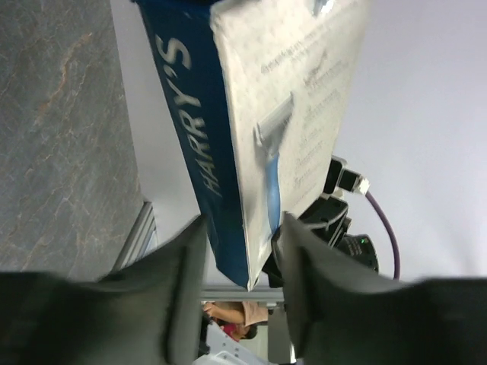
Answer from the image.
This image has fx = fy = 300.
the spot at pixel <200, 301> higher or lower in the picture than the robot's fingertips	lower
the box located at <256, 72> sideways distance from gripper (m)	right by 0.004
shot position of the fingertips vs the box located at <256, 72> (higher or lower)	lower
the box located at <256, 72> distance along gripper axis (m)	0.005
